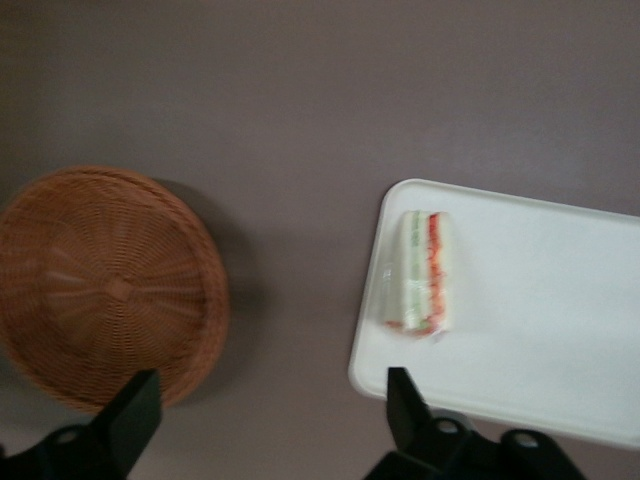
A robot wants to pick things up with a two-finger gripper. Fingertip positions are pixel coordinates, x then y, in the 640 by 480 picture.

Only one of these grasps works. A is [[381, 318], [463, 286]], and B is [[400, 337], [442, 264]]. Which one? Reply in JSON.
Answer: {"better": "A", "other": "slips"}

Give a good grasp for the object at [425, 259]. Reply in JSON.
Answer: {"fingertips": [[378, 296], [464, 307]]}

